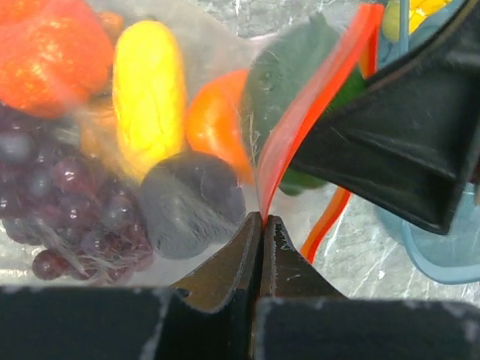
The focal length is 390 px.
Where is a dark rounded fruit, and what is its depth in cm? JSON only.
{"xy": [16, 149], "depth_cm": 23.5}
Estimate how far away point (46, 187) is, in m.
0.245
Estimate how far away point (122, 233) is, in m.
0.263
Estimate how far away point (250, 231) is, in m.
0.121
